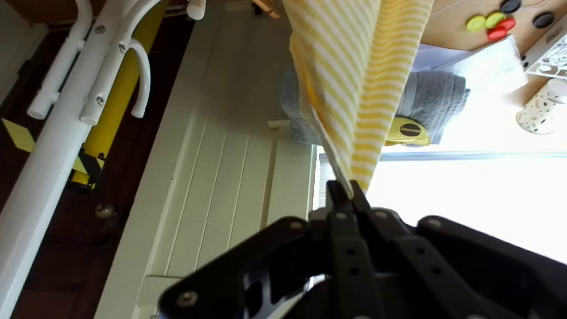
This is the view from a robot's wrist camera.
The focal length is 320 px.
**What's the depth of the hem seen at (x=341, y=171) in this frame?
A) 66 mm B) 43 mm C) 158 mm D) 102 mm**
C)

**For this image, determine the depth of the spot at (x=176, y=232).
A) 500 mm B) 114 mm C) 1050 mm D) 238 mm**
C)

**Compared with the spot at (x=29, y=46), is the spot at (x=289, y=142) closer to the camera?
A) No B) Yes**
B)

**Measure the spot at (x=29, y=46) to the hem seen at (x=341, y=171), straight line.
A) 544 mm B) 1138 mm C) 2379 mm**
C)

